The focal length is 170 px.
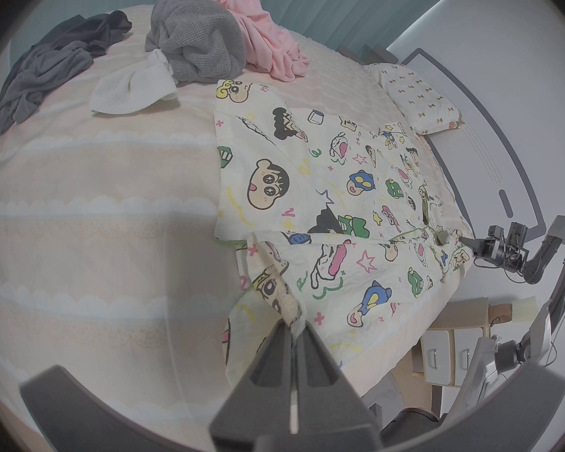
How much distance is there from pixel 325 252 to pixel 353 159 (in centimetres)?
19.2

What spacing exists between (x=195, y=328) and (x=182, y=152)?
0.152 m

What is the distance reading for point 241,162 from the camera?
15.2 centimetres

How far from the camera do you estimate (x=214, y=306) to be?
0.112 m

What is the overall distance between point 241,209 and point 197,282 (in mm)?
66

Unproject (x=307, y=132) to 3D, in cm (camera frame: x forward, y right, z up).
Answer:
(22.4, 3.4, 13.4)

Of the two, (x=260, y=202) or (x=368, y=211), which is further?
(x=368, y=211)

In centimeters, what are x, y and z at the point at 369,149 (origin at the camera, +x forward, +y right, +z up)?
(28.7, 16.5, 14.7)

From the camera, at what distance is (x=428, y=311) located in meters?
0.226

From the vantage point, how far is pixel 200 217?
0.434 ft

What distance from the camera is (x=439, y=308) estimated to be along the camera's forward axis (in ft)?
0.841

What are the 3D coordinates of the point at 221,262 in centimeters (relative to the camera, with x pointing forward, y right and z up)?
(12.7, -4.8, -2.8)

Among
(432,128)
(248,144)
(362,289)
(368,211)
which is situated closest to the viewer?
(362,289)

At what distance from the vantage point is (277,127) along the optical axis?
0.633ft

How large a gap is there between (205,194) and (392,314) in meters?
0.241

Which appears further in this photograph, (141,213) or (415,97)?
(415,97)

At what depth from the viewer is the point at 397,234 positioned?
225mm

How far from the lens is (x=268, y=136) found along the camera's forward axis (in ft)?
0.624

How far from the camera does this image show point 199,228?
0.424 ft

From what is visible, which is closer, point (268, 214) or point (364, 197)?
point (268, 214)

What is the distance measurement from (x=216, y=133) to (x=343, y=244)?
17.0cm

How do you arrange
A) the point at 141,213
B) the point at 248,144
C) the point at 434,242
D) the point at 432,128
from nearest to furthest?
the point at 141,213
the point at 248,144
the point at 434,242
the point at 432,128

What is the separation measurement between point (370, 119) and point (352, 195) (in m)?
0.332
